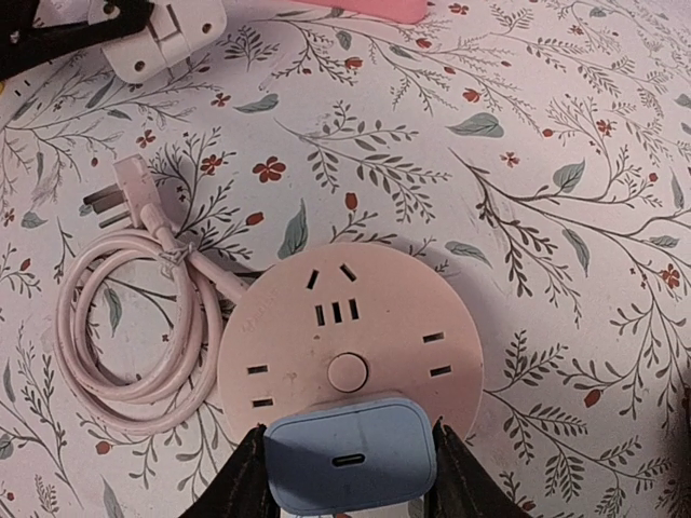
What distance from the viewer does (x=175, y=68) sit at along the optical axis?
0.224 m

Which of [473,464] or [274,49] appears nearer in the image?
[473,464]

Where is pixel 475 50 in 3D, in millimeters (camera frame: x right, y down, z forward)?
(89, -143, 216)

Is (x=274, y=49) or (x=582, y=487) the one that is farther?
(x=274, y=49)

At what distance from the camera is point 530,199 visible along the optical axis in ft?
0.585

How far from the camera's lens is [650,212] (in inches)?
6.82

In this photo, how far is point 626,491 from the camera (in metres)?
0.125

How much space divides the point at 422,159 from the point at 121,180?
15.8cm

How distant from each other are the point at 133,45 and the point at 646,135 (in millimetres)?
325

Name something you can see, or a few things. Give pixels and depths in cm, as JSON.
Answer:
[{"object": "light blue plug", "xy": [351, 454], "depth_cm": 7.9}, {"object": "round pink socket", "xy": [351, 325], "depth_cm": 13.3}]

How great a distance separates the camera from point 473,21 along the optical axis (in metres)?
0.228

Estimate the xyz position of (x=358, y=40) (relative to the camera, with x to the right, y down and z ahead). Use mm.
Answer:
(8, -148, 222)

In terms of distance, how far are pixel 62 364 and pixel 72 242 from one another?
75mm

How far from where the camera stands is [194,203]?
18.6 cm

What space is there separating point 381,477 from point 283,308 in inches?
2.95

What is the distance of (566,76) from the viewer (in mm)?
209

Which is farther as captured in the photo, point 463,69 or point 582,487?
point 463,69

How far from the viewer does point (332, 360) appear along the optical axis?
0.128m
